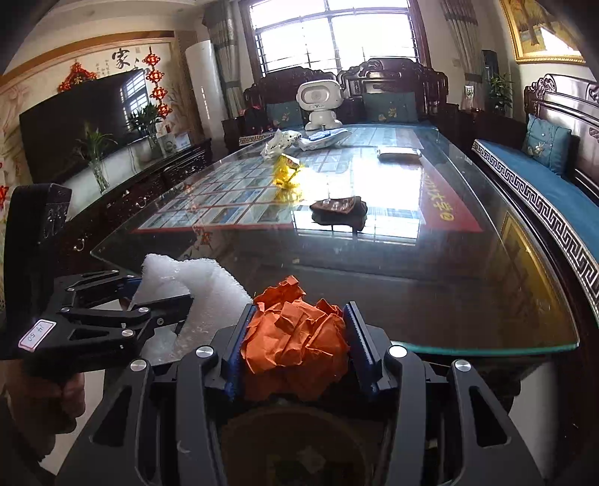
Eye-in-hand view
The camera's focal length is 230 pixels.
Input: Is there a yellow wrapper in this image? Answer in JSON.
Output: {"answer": true}
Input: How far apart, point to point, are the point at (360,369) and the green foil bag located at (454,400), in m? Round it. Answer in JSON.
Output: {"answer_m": null}
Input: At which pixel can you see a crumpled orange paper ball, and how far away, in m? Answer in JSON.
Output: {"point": [296, 337], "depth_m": 0.10}
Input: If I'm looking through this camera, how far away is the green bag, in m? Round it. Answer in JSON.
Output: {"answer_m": null}
